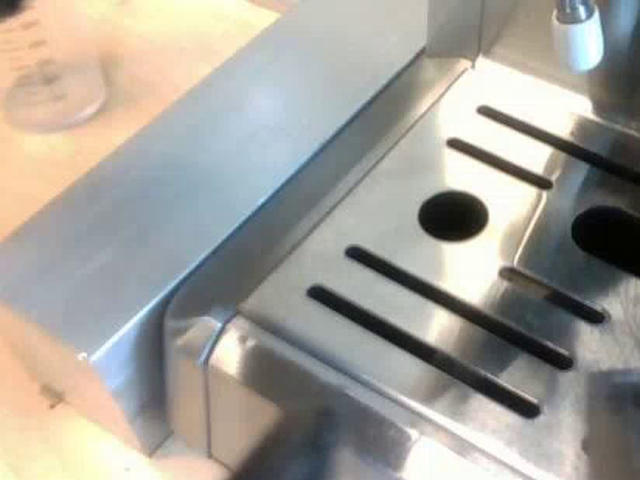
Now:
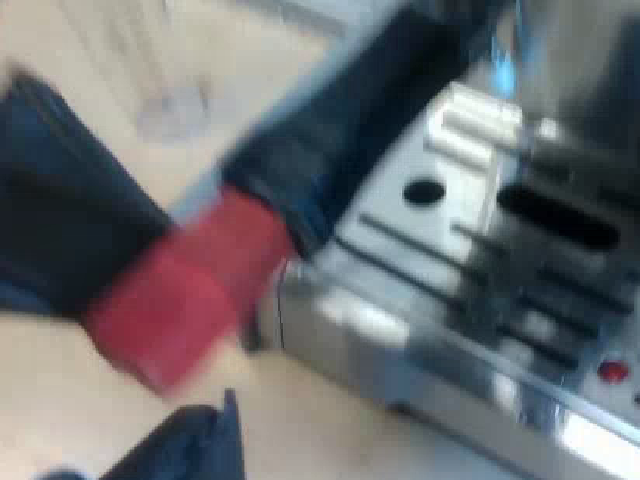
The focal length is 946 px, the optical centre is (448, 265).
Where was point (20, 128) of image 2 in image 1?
out of view
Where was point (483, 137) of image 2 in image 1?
[538, 134]
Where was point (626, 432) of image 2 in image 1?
out of view
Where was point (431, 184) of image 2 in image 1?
[462, 205]
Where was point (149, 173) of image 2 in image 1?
[17, 177]
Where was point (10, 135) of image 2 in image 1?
out of view
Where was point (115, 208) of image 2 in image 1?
out of view
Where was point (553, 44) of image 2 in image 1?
out of view
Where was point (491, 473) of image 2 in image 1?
out of view
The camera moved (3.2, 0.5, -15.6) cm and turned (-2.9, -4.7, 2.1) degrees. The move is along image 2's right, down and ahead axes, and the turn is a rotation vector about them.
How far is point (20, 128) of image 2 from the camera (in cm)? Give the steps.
Same point in image 1: out of view, so can't triangulate
Depth by eye: about 19.5 cm
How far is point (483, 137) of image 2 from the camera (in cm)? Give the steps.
Same point in image 1: (538, 134)
Lens distortion: small
Corrected for the turn = (538, 134) rotated by (2.9, 4.7, -2.1) degrees = (612, 78)
Parallax in x = 612 - 483 = 129 px
Pixels from centre = 612 - 448 = 164 px
Depth = (focal length * move right - pixels from centre * move ahead) / parallax = (946 * 3.2 - 164 * (-15.6)) / 129 = (3027.2 - (-2558.4)) / 129 = 5585.6 / 129 = 43.3 cm
